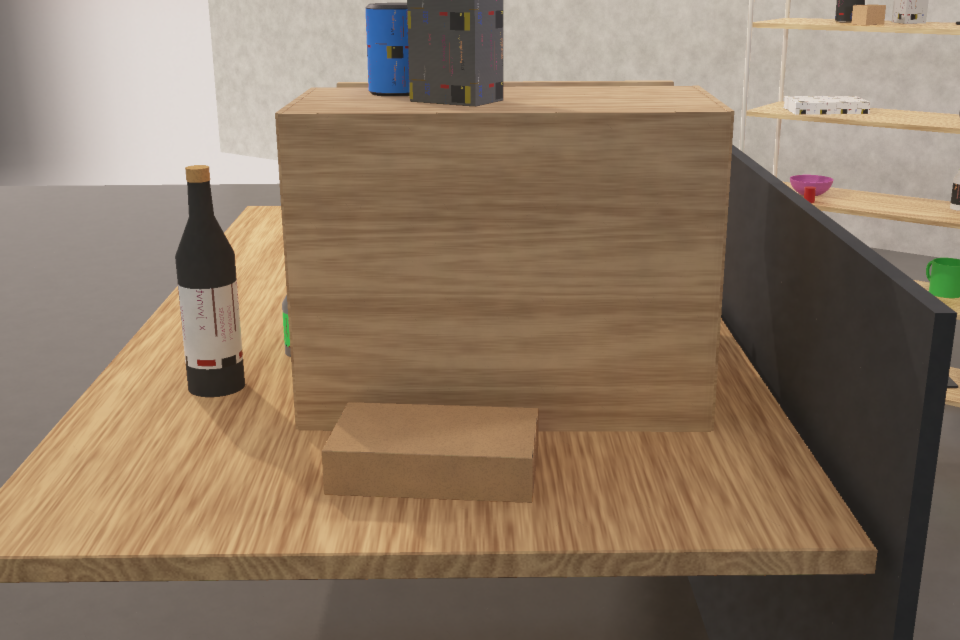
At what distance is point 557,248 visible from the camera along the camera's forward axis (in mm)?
1284

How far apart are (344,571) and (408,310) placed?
344 millimetres

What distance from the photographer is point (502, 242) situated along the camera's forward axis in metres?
1.283

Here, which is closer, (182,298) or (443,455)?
(443,455)

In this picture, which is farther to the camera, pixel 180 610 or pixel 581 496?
pixel 180 610

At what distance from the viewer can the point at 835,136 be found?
14.926 ft

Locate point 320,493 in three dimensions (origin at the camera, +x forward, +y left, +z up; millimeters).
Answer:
(1207, 174, -189)

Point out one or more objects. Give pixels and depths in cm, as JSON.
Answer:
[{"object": "bottle", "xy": [208, 296], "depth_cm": 142.6}]

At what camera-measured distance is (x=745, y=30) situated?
15.293ft

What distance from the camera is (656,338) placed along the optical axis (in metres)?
1.316

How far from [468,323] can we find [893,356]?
477 mm

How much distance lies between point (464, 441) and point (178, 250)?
0.487 meters

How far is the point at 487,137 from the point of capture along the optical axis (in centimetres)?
124.5

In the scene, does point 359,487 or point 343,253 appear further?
point 343,253

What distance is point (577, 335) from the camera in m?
1.317

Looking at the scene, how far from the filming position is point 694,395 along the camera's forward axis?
1338mm

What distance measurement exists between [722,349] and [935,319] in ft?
2.072

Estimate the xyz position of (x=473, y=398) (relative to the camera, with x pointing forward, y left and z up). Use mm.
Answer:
(1346, 8, -95)
